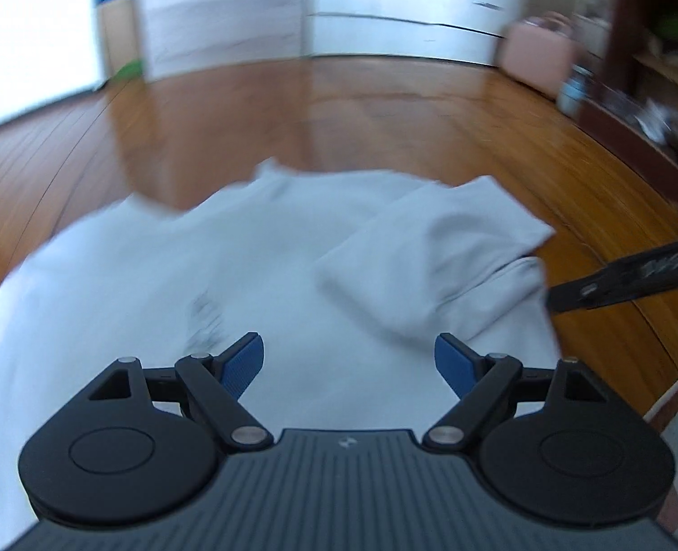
camera-to-point (x=602, y=317) minus camera-to-point (x=115, y=306) in millimeters?
Answer:
52mm
Measure how far the long-sleeved shirt at (x=261, y=270) and point (x=618, y=253) are from each other. (Unit: millimeters)
Answer:
436mm
